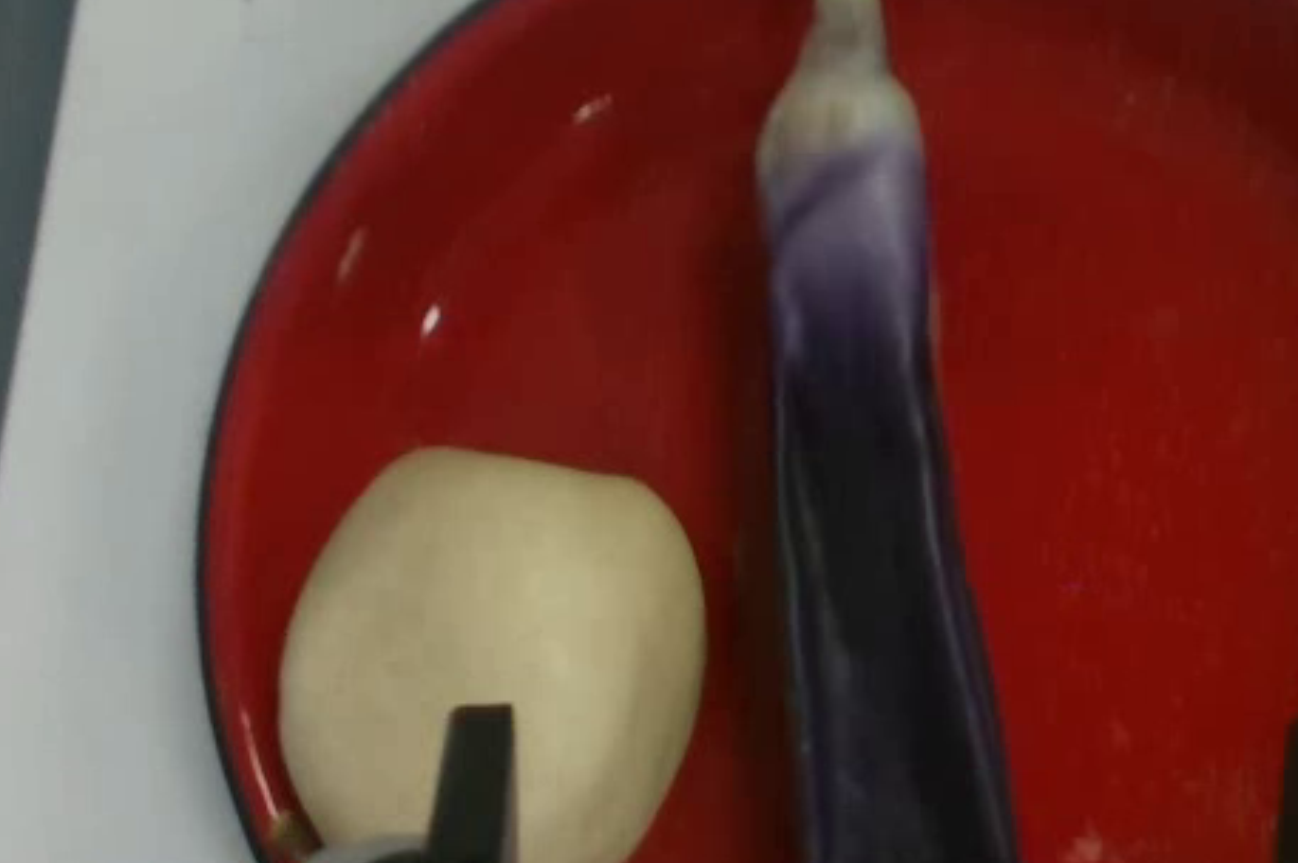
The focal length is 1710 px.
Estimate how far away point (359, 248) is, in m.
0.32
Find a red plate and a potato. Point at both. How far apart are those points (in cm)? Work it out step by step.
Red plate: at (1222, 183), depth ≈ 30.0 cm
Potato: at (535, 586), depth ≈ 27.0 cm
Offset across the image ≈ 13.6 cm
Depth offset = 30.0 - 27.0 = 3.0 cm
Straight-line distance = √(offset across the image² + depth offset²) = √(13.6² + 3.0²) = 13.9 cm
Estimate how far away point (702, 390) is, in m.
0.32
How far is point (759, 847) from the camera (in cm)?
31.3
